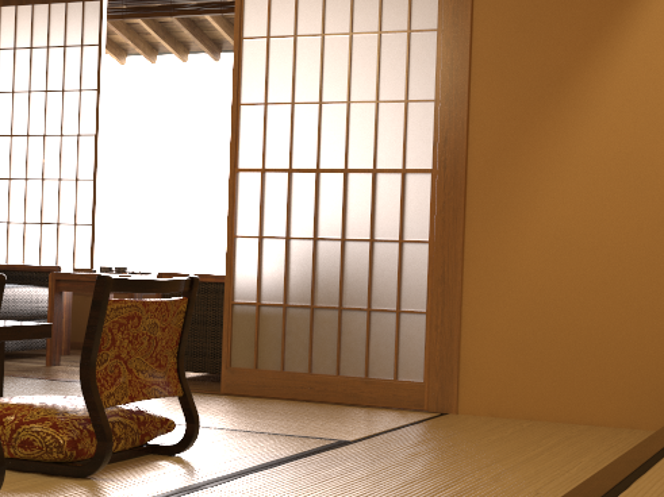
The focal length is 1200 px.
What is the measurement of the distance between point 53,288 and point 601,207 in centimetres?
310

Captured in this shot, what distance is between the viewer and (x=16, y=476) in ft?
10.5

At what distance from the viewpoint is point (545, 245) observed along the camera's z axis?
4752 mm

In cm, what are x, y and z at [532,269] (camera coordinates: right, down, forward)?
(80, 8, 477)

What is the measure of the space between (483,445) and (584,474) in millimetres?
585

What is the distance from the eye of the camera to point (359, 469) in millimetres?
3487

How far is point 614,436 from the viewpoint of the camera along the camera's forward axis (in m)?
4.35

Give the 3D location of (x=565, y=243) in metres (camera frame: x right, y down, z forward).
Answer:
(0.93, -0.02, 4.72)

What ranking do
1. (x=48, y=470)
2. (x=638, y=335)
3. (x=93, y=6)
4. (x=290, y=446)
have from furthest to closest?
1. (x=93, y=6)
2. (x=638, y=335)
3. (x=290, y=446)
4. (x=48, y=470)

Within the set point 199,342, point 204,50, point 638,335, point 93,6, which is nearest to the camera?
point 638,335

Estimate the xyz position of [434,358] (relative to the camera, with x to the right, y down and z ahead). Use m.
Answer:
(0.42, 0.45, 4.92)

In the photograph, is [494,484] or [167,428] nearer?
[494,484]

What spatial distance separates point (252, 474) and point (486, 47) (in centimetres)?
229

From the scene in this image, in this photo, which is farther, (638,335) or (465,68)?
(465,68)

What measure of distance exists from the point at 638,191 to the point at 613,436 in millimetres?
961

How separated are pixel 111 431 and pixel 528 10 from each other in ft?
8.41

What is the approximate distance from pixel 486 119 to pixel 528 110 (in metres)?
0.18

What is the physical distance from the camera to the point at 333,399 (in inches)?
202

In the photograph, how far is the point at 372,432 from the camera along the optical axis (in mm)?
4252

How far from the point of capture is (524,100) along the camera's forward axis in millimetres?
4804

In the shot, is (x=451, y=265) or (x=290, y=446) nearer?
(x=290, y=446)

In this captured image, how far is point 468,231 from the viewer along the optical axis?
16.0ft

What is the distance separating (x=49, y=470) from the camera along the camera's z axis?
3242 mm
